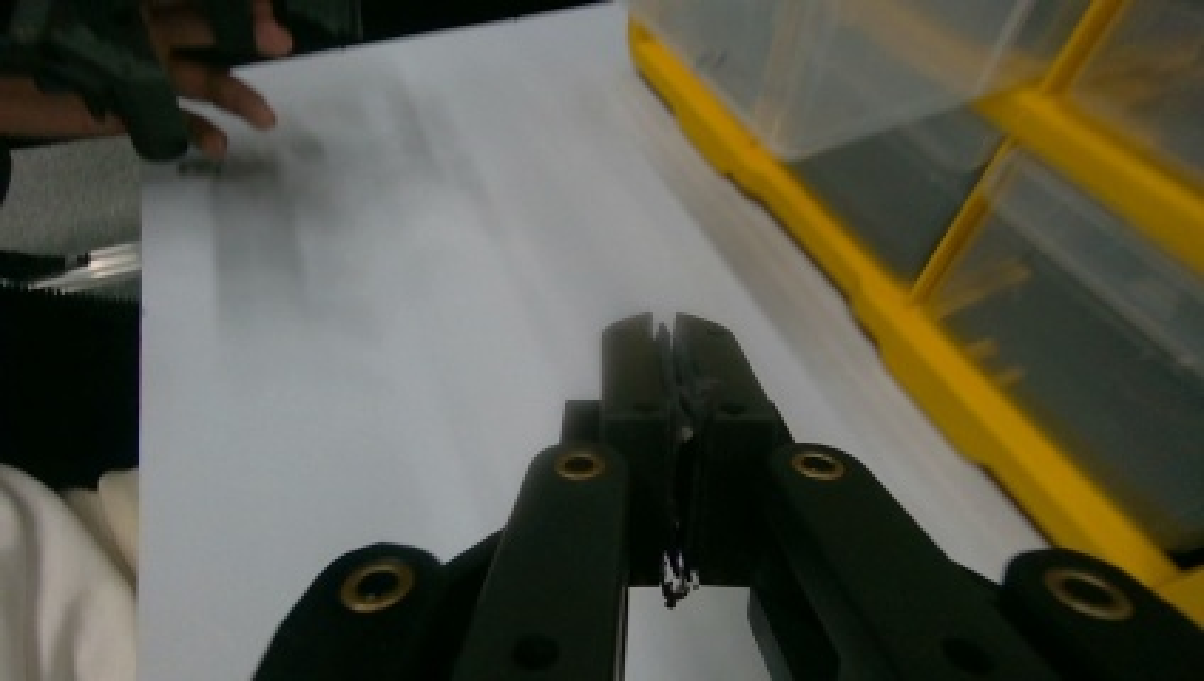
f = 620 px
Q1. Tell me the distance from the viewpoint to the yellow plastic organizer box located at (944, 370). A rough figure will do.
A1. Roughly 24 centimetres from the viewpoint.

